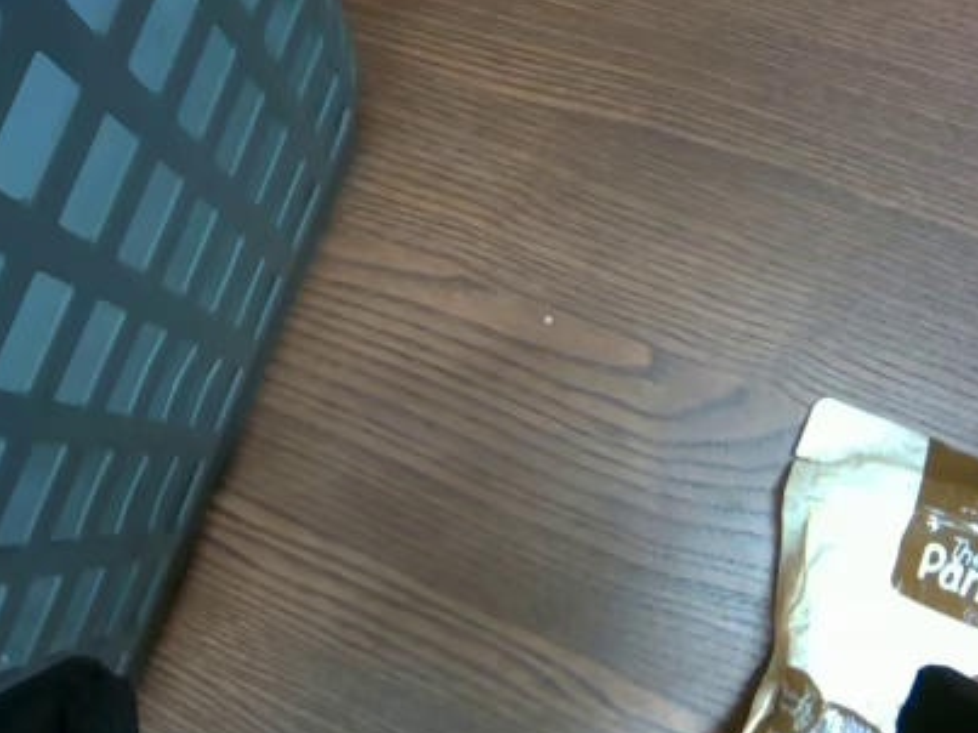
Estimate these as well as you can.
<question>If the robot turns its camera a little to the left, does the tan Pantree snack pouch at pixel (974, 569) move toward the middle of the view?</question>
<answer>no</answer>
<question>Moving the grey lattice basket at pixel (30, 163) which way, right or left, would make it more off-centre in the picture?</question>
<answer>left</answer>
